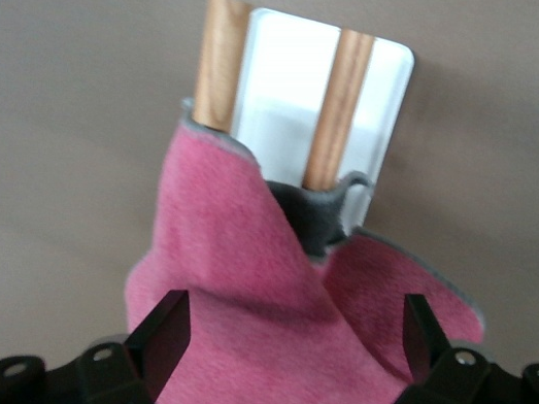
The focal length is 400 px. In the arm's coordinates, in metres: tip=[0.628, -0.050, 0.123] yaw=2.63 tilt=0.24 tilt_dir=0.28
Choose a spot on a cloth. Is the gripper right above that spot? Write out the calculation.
Cloth: pixel (267, 276)
Going straight down, the gripper lands at: (296, 318)
Error right in the picture: about -0.008 m
Error up in the picture: about 0.024 m
Picture right, in the arm's axes = (cos(yaw), sin(yaw)) = (cos(2.63), sin(2.63)) = (-0.872, 0.490)
Picture up, in the arm's axes = (-sin(yaw), cos(yaw)) = (-0.490, -0.872)
Move = error right * picture right + error up * picture up = -0.008 * (-0.872, 0.490) + 0.024 * (-0.490, -0.872) = (-0.005, -0.025) m
Goal = tip + move = (0.628, -0.050) + (-0.005, -0.025) = (0.623, -0.075) m
Length of the move = sqrt((-0.005)^2 + (-0.025)^2) = 0.025 m
Lined up (within 0.02 m)? 0.025 >= 0.02, so no
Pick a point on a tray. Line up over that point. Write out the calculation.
Tray: pixel (288, 81)
Going straight down, the gripper lands at: (296, 318)
Error right in the picture: about -0.031 m
Error up in the picture: about 0.089 m
Picture right, in the arm's axes = (cos(yaw), sin(yaw)) = (cos(2.63), sin(2.63)) = (-0.872, 0.490)
Picture up, in the arm's axes = (-sin(yaw), cos(yaw)) = (-0.490, -0.872)
Move = error right * picture right + error up * picture up = -0.031 * (-0.872, 0.490) + 0.089 * (-0.490, -0.872) = (-0.017, -0.093) m
Goal = tip + move = (0.628, -0.050) + (-0.017, -0.093) = (0.611, -0.143) m
Length of the move = sqrt((-0.017)^2 + (-0.093)^2) = 0.095 m
Lined up to begin with (within 0.02 m)? 0.095 >= 0.02, so no
